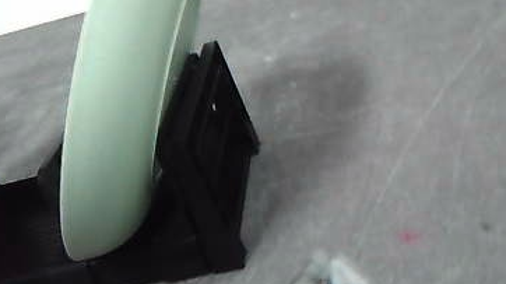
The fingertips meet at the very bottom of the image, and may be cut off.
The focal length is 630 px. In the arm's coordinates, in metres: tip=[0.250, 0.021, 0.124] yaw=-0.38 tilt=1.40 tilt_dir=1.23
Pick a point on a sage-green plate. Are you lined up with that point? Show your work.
Sage-green plate: at (130, 65)
Going straight down, the gripper lands: below the picture
Offset right in the picture ≈ -0.073 m
Offset up in the picture ≈ 0.117 m
Picture right, in the arm's axes = (cos(yaw), sin(yaw)) = (cos(-0.38), sin(-0.38)) = (0.929, -0.371)
Picture up, in the arm's axes = (-sin(yaw), cos(yaw)) = (0.371, 0.929)
Move = offset right × picture right + offset up × picture up = -0.073 × (0.929, -0.371) + 0.117 × (0.371, 0.929) = (-0.024, 0.136) m
New position = tip + move = (0.250, 0.021) + (-0.024, 0.136) = (0.226, 0.157) m
Length of the move = √((-0.024)² + 0.136²) = 0.138 m
Lined up (within 0.02 m)? 0.138 ≥ 0.02, so no
